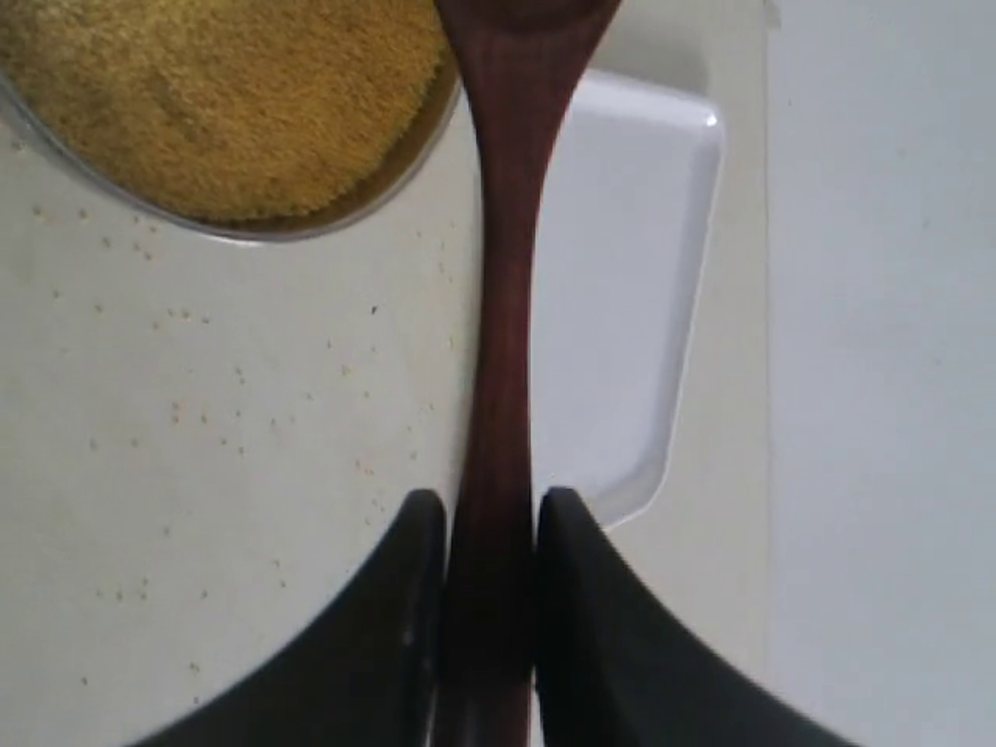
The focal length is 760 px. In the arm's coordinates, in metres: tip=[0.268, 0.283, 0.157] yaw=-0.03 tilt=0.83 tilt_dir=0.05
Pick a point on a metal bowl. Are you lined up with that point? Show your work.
Metal bowl: pixel (413, 148)
Going straight down, the gripper lands at: (64, 325)
Error right in the image: about 0.079 m
Error up in the image: about 0.053 m
Image right, in the arm's axes = (cos(yaw), sin(yaw)) = (cos(-0.03), sin(-0.03)) = (1.000, -0.030)
Image up, in the arm's axes = (-sin(yaw), cos(yaw)) = (0.030, 1.000)
Move = error right * image right + error up * image up = 0.079 * (1.000, -0.030) + 0.053 * (0.030, 1.000) = (0.081, 0.051) m
Target = tip + move = (0.268, 0.283) + (0.081, 0.051) = (0.349, 0.334) m
Length of the move = sqrt(0.081^2 + 0.051^2) = 0.096 m
Lined up (within 0.02 m)? 0.096 >= 0.02, so no
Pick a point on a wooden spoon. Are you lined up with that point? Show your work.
Wooden spoon: pixel (523, 50)
Going straight down, the gripper lands at: (64, 325)
Error right in the image: about 0.007 m
Error up in the image: about 0.073 m
Image right, in the arm's axes = (cos(yaw), sin(yaw)) = (cos(-0.03), sin(-0.03)) = (1.000, -0.030)
Image up, in the arm's axes = (-sin(yaw), cos(yaw)) = (0.030, 1.000)
Move = error right * image right + error up * image up = 0.007 * (1.000, -0.030) + 0.073 * (0.030, 1.000) = (0.009, 0.073) m
Target = tip + move = (0.268, 0.283) + (0.009, 0.073) = (0.277, 0.356) m
Length of the move = sqrt(0.009^2 + 0.073^2) = 0.074 m
Lined up (within 0.02 m)? 0.074 >= 0.02, so no
